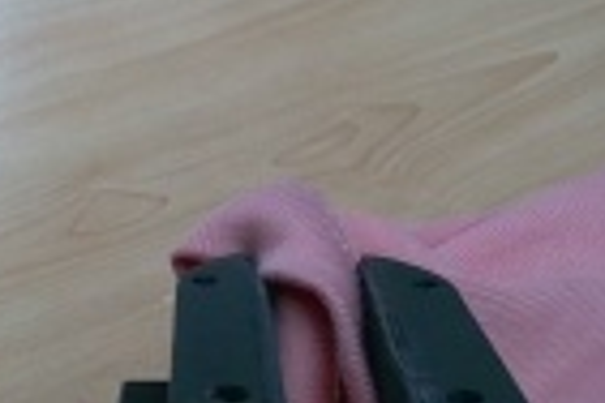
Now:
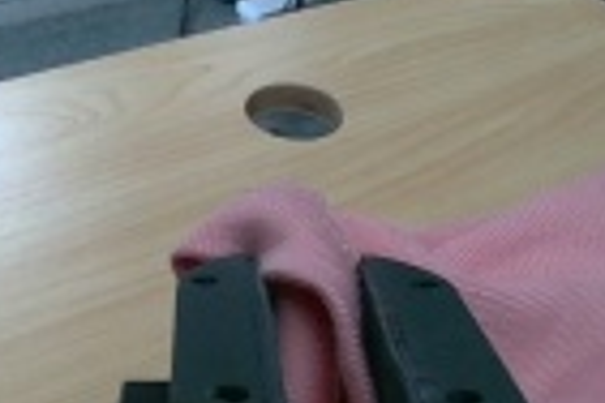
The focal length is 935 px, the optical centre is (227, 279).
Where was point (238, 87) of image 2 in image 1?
out of view
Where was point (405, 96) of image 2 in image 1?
out of view
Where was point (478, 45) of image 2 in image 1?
out of view
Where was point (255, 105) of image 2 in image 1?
out of view
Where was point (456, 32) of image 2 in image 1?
out of view
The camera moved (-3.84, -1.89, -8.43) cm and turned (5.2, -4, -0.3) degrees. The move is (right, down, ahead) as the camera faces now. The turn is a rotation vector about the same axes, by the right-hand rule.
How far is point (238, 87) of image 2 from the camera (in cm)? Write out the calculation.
In image 1: out of view, so can't triangulate
Estimated depth ≈ 47.8 cm
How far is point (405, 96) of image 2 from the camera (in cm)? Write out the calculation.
In image 1: out of view, so can't triangulate
Estimated depth ≈ 48.4 cm
